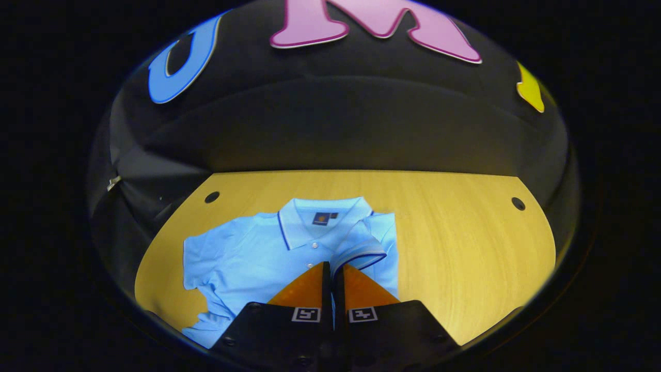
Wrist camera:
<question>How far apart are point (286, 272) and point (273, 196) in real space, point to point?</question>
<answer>around 21.0 cm</answer>
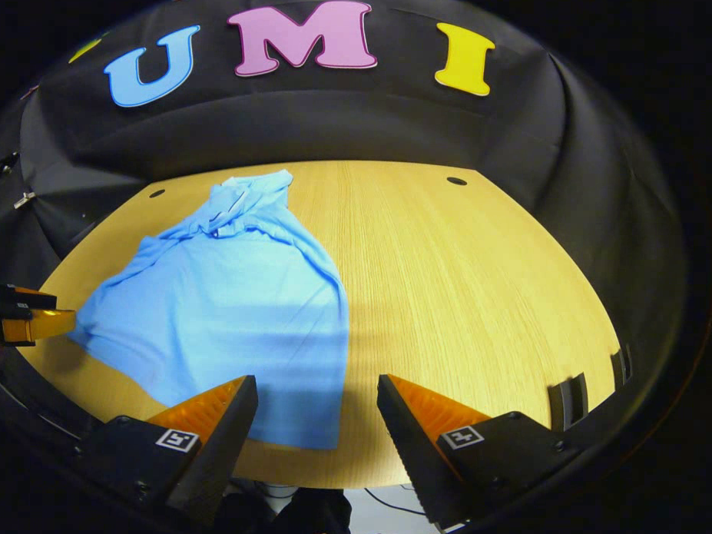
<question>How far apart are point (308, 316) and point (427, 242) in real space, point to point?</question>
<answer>around 21.3 cm</answer>
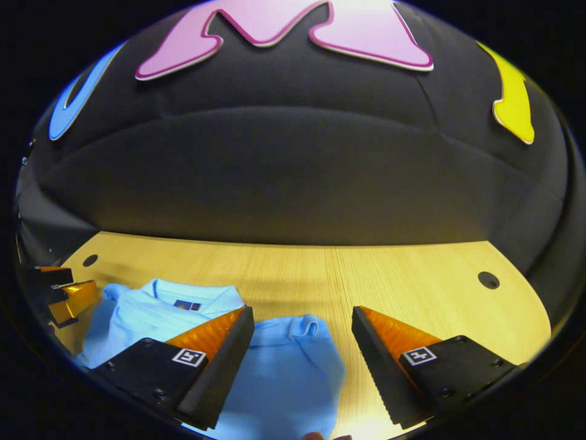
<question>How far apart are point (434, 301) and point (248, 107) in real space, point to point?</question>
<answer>around 37.1 cm</answer>
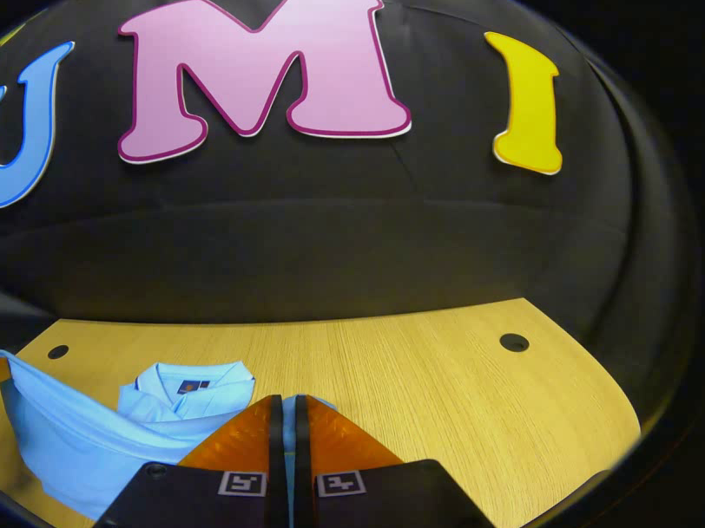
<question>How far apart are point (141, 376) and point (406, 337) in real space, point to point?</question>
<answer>around 40.8 cm</answer>
